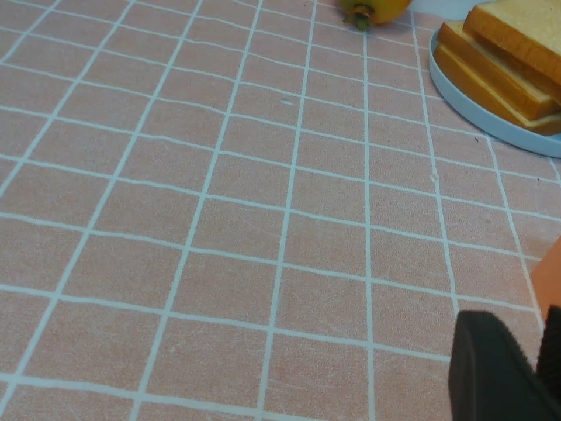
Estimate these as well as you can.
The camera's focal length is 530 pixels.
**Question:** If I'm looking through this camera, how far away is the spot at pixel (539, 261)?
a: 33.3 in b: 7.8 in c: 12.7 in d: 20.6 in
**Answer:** c

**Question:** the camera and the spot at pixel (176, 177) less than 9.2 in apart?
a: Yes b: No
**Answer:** b

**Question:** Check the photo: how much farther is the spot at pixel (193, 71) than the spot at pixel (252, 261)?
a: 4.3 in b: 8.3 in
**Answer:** a

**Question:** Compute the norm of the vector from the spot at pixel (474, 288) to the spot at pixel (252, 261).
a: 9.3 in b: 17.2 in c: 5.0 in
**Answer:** c

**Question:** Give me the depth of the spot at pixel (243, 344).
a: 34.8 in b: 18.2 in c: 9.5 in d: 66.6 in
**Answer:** c

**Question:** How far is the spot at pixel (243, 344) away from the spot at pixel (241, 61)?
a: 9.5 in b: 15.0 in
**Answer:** a

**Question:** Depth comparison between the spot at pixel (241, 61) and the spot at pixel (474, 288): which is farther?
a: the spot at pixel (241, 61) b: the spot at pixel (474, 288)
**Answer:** a

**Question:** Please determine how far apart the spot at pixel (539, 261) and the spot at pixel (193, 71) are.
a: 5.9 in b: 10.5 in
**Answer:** b

